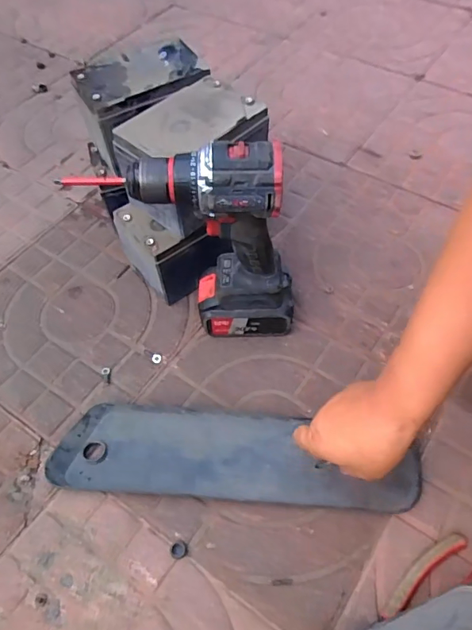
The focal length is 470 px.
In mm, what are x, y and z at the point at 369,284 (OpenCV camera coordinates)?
(180, -40, 634)

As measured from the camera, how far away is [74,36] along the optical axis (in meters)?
1.050

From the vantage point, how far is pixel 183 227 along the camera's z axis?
1.791 ft

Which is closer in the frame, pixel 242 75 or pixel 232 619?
pixel 232 619

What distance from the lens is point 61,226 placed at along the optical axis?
71.5cm

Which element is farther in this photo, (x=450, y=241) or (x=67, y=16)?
(x=67, y=16)

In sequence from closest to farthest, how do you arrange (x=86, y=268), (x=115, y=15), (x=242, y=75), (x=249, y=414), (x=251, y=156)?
1. (x=251, y=156)
2. (x=249, y=414)
3. (x=86, y=268)
4. (x=242, y=75)
5. (x=115, y=15)

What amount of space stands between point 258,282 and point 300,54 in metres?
0.686

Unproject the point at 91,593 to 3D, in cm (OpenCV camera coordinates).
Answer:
(-13.7, 26.4, 43.3)

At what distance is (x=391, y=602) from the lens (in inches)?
16.16

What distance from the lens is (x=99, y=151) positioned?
25.54 inches

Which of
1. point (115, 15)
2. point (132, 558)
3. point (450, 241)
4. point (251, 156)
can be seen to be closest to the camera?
point (450, 241)

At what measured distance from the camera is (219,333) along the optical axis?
0.581 m

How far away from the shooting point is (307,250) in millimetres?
666

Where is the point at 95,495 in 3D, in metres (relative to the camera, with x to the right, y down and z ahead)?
(-0.148, 0.190, 0.484)

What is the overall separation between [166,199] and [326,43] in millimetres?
784

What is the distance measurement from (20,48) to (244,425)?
982 mm

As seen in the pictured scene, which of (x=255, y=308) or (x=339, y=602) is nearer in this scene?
(x=339, y=602)

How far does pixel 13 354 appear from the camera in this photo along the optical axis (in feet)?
1.927

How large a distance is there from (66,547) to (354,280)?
0.466m

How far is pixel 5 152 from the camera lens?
2.701 feet

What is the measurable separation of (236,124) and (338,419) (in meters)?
0.328

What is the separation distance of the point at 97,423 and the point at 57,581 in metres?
0.157
